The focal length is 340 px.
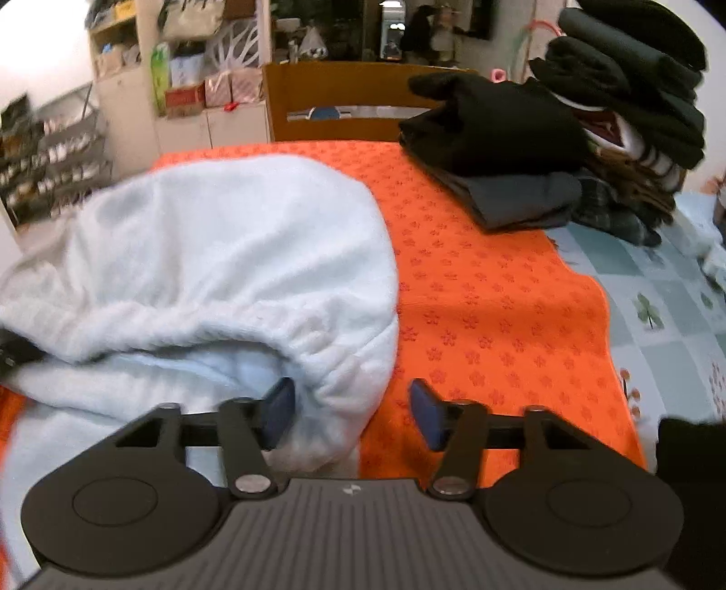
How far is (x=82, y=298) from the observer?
174 millimetres

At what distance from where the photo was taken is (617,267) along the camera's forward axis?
1.087 feet

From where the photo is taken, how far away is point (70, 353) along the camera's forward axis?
145 millimetres

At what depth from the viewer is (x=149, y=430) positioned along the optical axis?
0.242 ft

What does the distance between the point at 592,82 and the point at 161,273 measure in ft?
1.707

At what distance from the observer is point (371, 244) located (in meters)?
0.228

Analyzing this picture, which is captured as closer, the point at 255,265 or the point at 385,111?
the point at 255,265

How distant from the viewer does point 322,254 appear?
0.221m

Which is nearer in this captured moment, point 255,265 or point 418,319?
point 255,265

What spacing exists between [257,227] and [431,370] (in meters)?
0.161

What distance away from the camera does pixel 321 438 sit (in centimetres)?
13.5

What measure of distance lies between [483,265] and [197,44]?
241.2 centimetres

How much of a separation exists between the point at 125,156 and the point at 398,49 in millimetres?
4211

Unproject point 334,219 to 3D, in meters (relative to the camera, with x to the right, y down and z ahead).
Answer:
(-0.015, -0.062, 0.241)

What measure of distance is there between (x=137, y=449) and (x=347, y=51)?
5.416 metres

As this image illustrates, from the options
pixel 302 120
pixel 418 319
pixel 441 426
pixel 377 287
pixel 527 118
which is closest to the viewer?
pixel 441 426

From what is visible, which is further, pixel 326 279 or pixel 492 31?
pixel 492 31

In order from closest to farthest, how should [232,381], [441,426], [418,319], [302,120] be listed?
[441,426]
[232,381]
[418,319]
[302,120]

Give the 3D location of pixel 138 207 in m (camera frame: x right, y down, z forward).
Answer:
(-0.182, -0.083, 0.235)

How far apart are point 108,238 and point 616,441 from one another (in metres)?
0.438

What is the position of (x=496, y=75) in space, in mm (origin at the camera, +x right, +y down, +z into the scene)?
(1276, -2081, 2350)

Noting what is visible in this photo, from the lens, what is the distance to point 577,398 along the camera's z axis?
0.217 metres

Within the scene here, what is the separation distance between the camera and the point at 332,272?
215 mm
